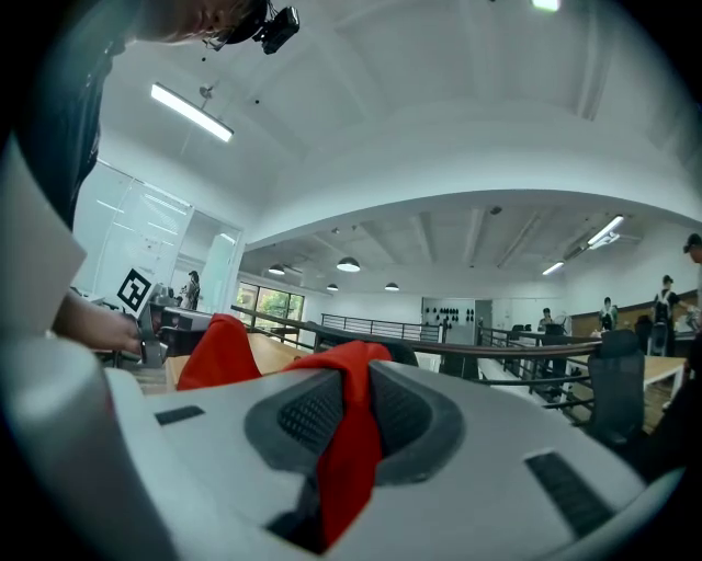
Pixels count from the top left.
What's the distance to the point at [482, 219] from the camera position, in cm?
332.2 cm, roughly.
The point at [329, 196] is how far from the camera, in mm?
Roughly 1979 mm from the viewpoint.
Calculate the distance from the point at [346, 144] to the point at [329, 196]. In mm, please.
They're about 1155 mm apart.
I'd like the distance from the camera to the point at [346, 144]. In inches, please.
I'd say 87.5 in.
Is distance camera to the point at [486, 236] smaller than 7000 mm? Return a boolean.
true
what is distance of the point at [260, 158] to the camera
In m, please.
About 2.486 m from the camera.
